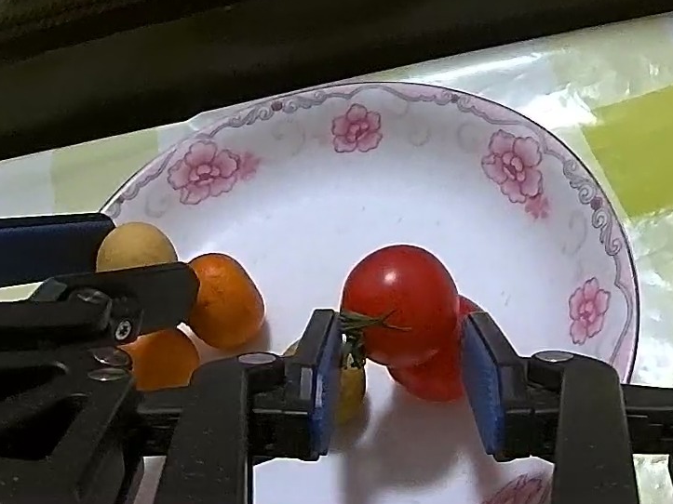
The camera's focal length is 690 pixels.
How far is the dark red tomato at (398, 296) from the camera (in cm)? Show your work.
Actual size ≈ 2.5 cm
Edge pixels: (374, 252), (431, 356)
Size in pixels = √((431 − 374)² + (356 − 252)²) = 119 px
Distance = focal length × actual size ÷ size in pixels = 690 × 2.5 ÷ 119 = 14.5 cm
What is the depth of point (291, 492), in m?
0.173
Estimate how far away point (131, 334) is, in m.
0.150
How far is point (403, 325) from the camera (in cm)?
13.6
